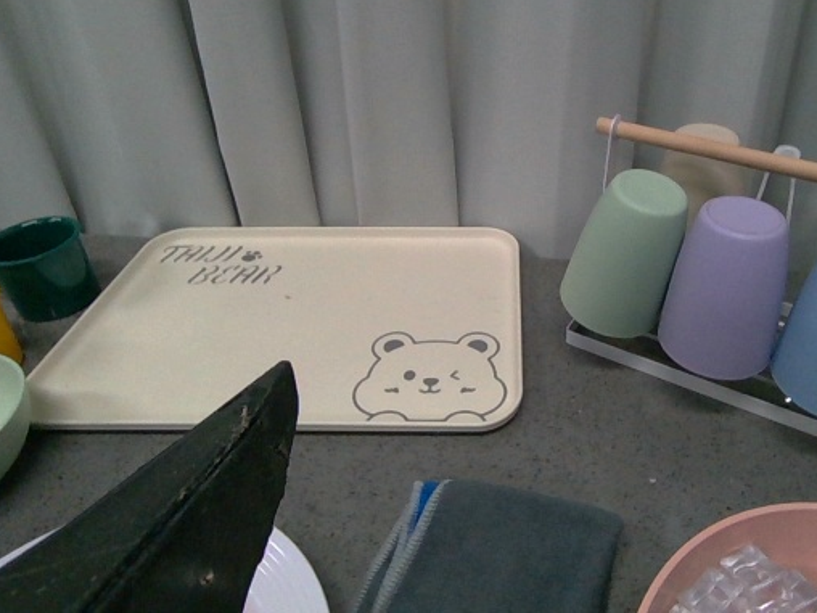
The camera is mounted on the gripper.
**Question:** is the cup rack at pixel column 758, row 394 left or right of the plate at pixel column 287, row 588 in this picture?
**Answer:** Right

**Question:** In image coordinates, must the cup rack at pixel column 758, row 394 move up or down to reach the plate at pixel column 287, row 588?
**Answer:** Down

